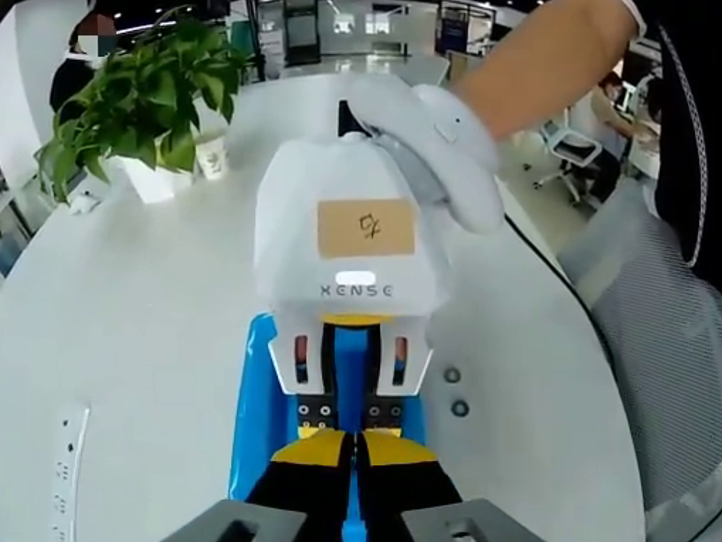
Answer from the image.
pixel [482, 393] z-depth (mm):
228
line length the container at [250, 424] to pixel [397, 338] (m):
0.119
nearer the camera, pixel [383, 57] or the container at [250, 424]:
container at [250, 424]
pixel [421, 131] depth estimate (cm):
7.3
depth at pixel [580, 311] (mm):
287
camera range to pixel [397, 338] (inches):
5.9
